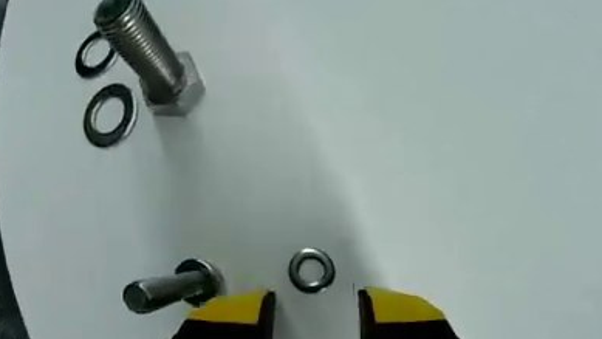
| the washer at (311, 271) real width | 0.02m. |
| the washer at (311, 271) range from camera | 0.13m. |
